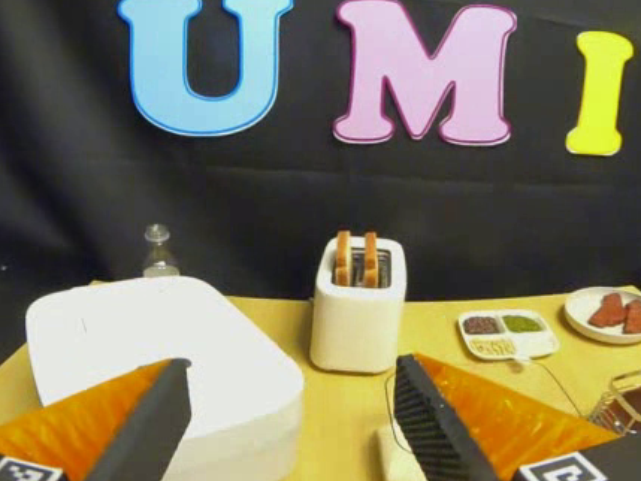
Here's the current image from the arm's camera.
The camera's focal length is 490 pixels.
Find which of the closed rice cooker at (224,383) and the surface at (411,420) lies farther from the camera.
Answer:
closed rice cooker at (224,383)
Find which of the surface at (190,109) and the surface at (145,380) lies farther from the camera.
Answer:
surface at (190,109)
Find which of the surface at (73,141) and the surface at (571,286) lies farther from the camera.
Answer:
surface at (571,286)
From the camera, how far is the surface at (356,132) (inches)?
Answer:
32.5
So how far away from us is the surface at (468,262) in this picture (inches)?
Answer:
35.7
